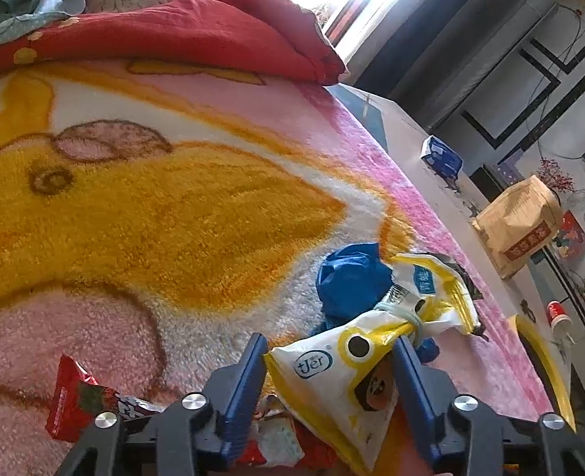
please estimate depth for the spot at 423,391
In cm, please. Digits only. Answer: 7.9
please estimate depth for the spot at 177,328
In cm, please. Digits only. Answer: 12.2
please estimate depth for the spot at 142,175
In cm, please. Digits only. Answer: 16.5
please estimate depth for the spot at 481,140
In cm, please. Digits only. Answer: 198.5
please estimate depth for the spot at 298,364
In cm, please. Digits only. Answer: 10.6
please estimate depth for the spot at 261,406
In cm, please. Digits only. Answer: 10.6
